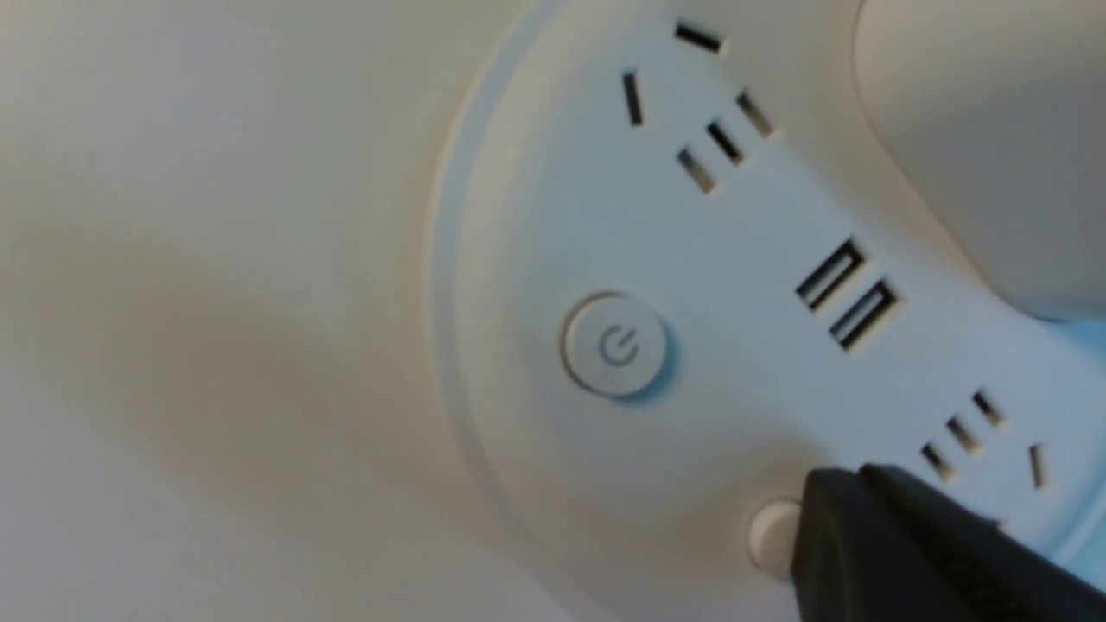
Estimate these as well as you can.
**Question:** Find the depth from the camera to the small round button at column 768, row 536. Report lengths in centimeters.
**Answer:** Maybe 11.9 centimeters.

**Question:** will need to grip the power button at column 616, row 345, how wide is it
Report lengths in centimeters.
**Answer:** Probably around 1.6 centimeters.

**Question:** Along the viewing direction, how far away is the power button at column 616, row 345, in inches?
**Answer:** Estimated at 4.4 inches.

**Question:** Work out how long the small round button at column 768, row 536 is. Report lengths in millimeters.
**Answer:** close to 11 millimeters

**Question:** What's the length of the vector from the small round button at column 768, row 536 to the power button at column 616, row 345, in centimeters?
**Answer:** Straight line: 3.8 centimeters.

